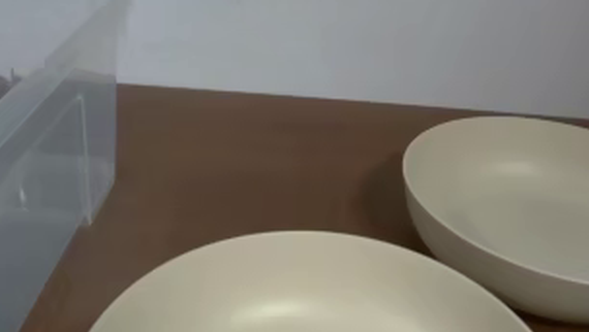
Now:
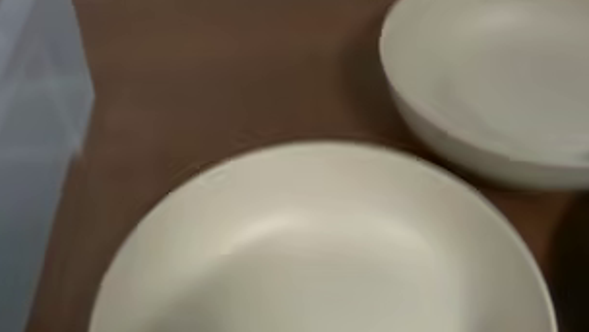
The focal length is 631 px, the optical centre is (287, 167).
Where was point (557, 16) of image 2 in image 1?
[570, 172]
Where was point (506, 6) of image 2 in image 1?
[522, 157]
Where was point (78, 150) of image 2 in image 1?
[88, 222]
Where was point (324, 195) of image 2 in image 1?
[334, 285]
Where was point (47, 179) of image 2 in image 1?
[53, 232]
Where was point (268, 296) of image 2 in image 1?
out of view
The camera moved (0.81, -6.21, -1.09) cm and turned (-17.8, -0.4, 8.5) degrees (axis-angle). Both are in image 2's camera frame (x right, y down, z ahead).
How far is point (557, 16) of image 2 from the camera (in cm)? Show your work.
Match in image 1: (570, 172)
Lens distortion: small
Without the rotation = (570, 172) rotated by (17.8, 0.4, -8.5) degrees = (574, -76)
Parallax in y = -76 - 16 = -92 px
Pixels from centre = -76 - 167 = -243 px
Depth = (focal length * move down - pixels from centre * move ahead) / parallax = (631 * (-6.21) - (-243) * (-1.09)) / (-92) = (-3918.51 - 264.87) / (-92) = -4183.38 / (-92) = 45.5 cm
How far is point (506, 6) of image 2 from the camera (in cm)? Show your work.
Match in image 1: (522, 157)
Lens distortion: small
Without the rotation = (522, 157) rotated by (17.8, 0.4, -8.5) degrees = (523, -85)
Parallax in y = -85 - 6 = -91 px
Pixels from centre = -85 - 167 = -252 px
Depth = (focal length * move down - pixels from centre * move ahead) / parallax = (631 * (-6.21) - (-252) * (-1.09)) / (-91) = (-3918.51 - 274.68) / (-91) = -4193.19 / (-91) = 46.1 cm
